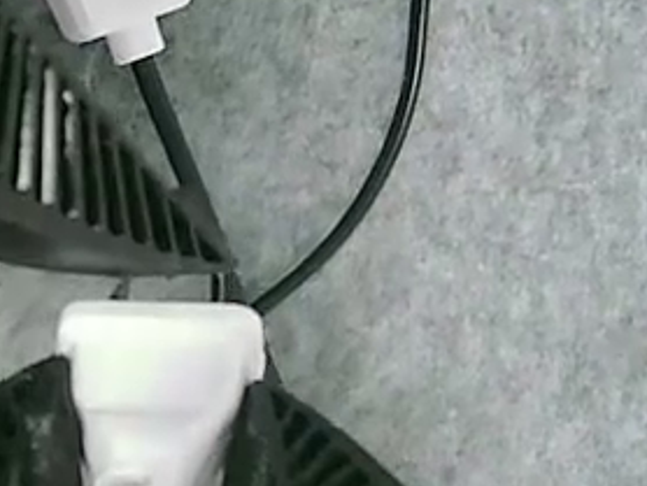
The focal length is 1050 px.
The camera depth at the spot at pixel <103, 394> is 12cm.
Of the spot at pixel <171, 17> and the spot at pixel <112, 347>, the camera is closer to the spot at pixel <112, 347>.
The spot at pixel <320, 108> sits 26cm from the camera.
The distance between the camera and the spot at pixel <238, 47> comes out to 25cm.
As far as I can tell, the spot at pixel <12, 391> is 12cm from the camera.
